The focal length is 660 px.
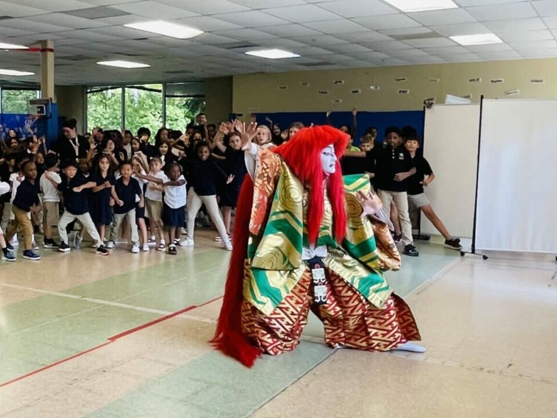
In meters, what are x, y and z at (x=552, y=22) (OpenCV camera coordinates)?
(3.43, -2.34, 8.23)

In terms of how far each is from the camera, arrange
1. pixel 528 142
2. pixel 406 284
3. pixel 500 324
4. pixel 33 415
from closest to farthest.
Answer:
pixel 33 415 < pixel 500 324 < pixel 406 284 < pixel 528 142

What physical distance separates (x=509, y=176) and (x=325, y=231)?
13.9ft

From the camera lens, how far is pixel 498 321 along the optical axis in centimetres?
484

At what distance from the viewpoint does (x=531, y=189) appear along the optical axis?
7331 millimetres

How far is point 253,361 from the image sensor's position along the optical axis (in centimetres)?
380

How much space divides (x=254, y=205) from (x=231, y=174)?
14.0 ft

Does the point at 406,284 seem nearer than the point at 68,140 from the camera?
Yes

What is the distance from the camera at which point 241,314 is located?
13.1 ft

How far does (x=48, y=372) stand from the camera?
3.61m

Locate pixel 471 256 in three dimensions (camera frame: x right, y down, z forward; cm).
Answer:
(223, 55, 760)

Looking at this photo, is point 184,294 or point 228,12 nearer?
point 184,294

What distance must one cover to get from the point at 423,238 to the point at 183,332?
521 cm

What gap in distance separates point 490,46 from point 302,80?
4.54 meters

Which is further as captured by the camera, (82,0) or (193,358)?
(82,0)

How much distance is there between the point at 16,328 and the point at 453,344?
292 centimetres

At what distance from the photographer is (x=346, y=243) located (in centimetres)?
400

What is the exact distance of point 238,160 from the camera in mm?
8091

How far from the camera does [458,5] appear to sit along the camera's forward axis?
24.4 feet

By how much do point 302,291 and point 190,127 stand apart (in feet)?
23.8

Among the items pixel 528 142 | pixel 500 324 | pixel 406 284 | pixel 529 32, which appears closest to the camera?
pixel 500 324

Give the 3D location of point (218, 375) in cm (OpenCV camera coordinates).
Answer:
(-33, 92, 363)

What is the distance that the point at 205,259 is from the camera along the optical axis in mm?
7100
